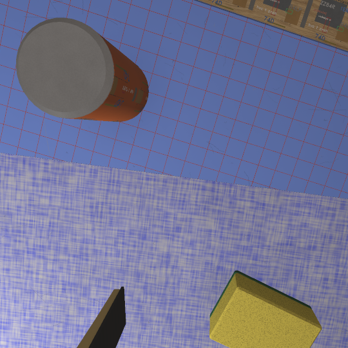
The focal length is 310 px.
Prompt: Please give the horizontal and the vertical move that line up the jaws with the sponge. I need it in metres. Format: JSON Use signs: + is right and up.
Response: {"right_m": 0.038, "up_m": -0.137}

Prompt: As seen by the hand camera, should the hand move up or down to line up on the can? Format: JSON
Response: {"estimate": "up"}

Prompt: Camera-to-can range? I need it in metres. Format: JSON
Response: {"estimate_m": 0.205}

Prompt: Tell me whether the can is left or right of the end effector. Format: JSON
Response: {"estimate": "left"}

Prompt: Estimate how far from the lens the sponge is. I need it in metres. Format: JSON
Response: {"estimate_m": 0.322}

